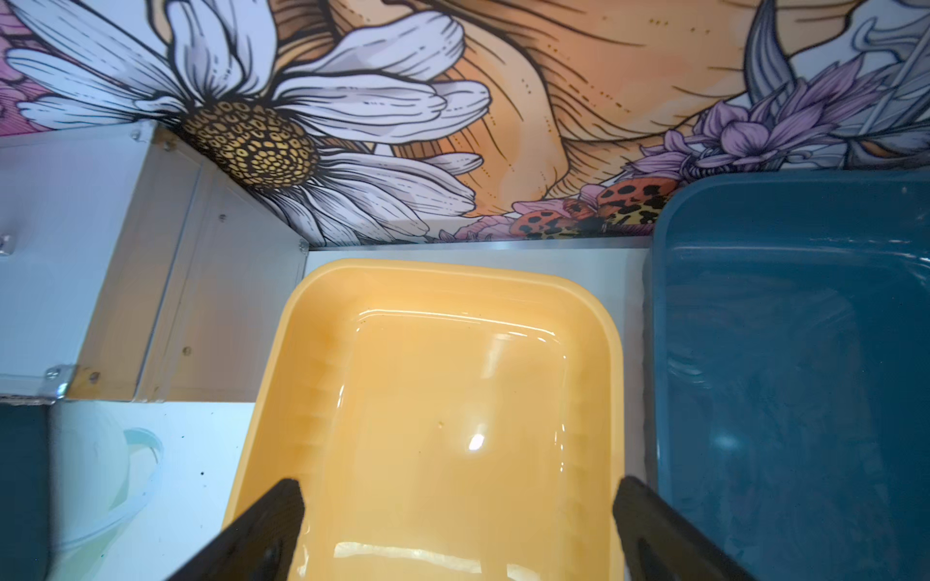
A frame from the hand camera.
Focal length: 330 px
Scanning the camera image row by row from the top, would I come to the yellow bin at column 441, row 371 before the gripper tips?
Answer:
Yes.
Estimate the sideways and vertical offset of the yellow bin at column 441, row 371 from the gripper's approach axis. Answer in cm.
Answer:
1.5 cm to the left; 9.1 cm down.
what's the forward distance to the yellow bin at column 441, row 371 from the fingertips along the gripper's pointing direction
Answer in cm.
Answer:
16.9 cm.
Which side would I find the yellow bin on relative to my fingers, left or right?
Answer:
Left.
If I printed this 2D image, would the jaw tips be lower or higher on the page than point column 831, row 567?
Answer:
Higher.
